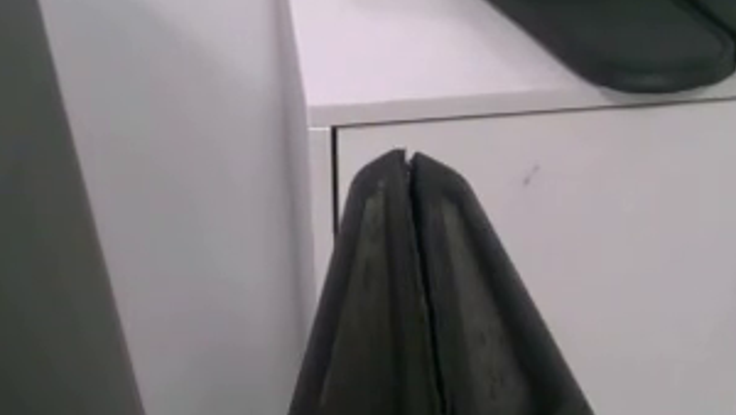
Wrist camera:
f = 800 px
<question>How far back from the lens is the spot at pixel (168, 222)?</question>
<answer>31.1 inches</answer>
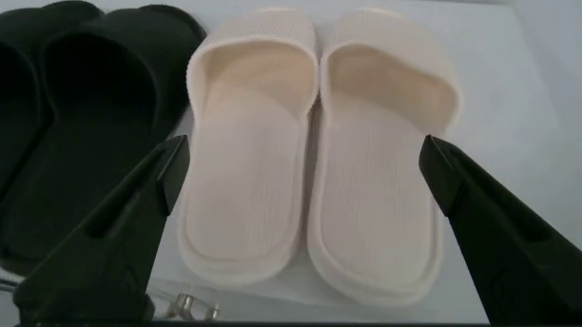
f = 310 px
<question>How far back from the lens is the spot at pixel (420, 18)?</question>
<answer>13.0 inches</answer>
